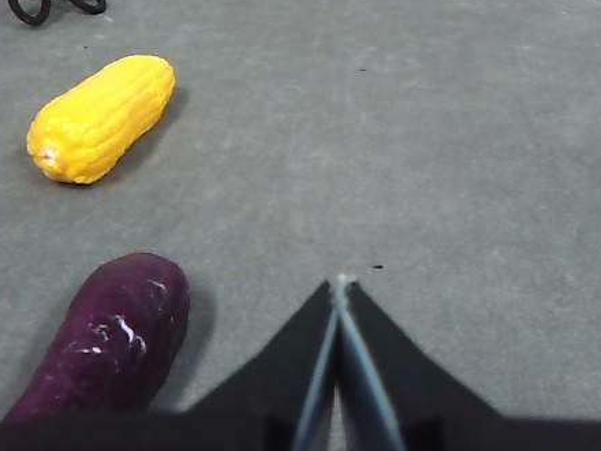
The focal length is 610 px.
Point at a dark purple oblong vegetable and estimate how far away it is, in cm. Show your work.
Position in the image: (112, 349)
Opposite edges: (61, 325), (162, 383)
Size in pixels = √((162 − 61)² + (383 − 325)²) = 116 px
Real size ≈ 4.1 cm
Distance from the camera = focal length × real size ÷ size in pixels = 610 × 4.1 ÷ 116 = 21.6 cm
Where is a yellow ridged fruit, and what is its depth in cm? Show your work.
Position in the image: (79, 135)
Opposite edges: (76, 87), (132, 143)
Size in pixels = √((132 − 76)² + (143 − 87)²) = 79 px
Real size ≈ 4.3 cm
Distance from the camera = focal length × real size ÷ size in pixels = 610 × 4.3 ÷ 79 = 33.2 cm
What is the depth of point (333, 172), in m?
0.383
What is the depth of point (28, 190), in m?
0.337
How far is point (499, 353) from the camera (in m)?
0.276
